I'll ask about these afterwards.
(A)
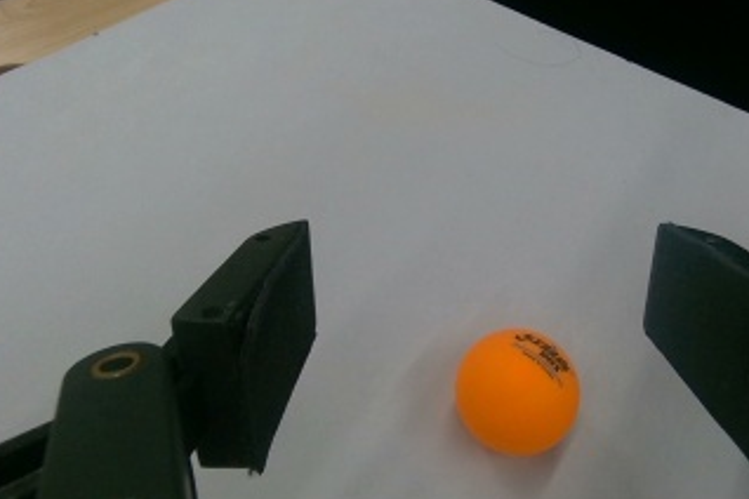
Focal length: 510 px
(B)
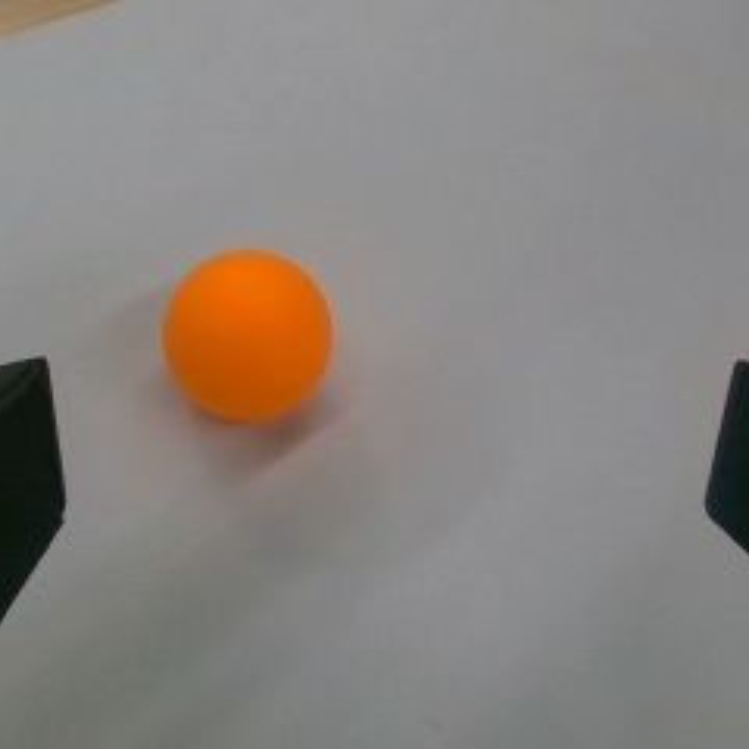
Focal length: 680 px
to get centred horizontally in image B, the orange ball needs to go right.
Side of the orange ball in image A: right.
